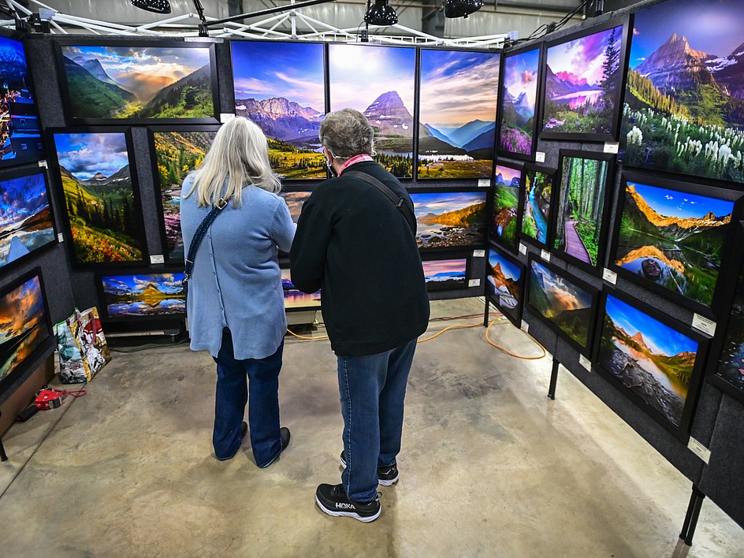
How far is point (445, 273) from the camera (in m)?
3.504
